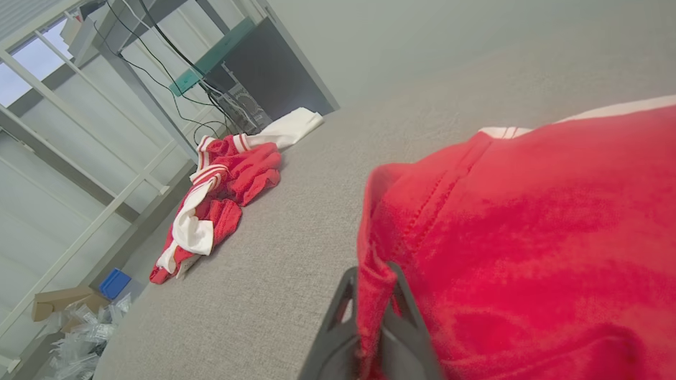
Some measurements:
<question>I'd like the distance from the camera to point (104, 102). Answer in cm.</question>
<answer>I'd estimate 230.7 cm.</answer>
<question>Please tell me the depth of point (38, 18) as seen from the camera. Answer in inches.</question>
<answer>Approximately 82.0 in.</answer>
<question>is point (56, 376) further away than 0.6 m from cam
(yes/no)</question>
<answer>Yes.</answer>
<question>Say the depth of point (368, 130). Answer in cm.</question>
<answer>About 37.8 cm.</answer>
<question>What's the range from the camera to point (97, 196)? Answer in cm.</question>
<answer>221.4 cm.</answer>
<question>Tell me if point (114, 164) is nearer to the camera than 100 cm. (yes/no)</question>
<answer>No.</answer>
